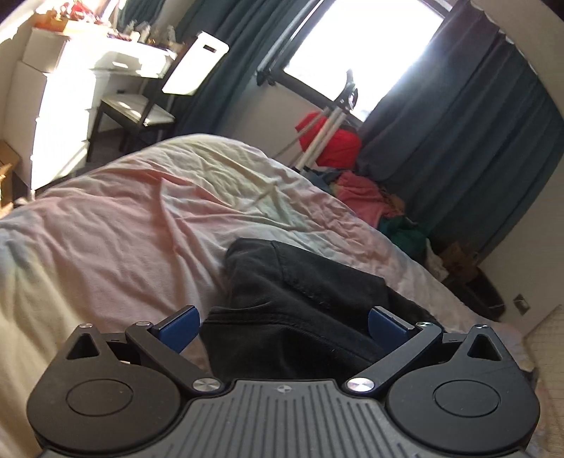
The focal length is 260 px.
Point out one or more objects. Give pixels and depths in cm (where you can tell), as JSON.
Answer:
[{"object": "bed", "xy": [116, 218], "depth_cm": 28.6}, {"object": "window", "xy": [356, 46]}, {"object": "chair", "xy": [141, 113]}]

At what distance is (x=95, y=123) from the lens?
3.641 feet

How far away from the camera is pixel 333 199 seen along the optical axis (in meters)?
0.791

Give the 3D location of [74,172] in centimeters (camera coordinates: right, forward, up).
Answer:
(-106.0, 97.7, 38.0)

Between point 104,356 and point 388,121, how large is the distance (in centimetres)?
184.8

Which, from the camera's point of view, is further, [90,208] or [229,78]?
[229,78]

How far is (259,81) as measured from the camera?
1.587 metres

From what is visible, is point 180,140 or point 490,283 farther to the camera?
point 490,283

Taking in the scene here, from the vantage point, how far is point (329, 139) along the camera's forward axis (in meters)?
1.383

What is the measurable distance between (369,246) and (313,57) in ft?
5.258

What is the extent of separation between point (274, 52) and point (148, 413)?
80.15 inches

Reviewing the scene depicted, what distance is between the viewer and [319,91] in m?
1.607

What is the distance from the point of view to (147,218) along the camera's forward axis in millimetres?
320

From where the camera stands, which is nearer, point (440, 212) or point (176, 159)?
point (176, 159)

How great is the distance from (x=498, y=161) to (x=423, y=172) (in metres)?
0.720

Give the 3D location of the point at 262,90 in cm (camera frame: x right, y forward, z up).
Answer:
(-16.1, 162.3, 110.7)

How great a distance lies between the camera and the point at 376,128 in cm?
154.0

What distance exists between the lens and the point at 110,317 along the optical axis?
20.2 centimetres
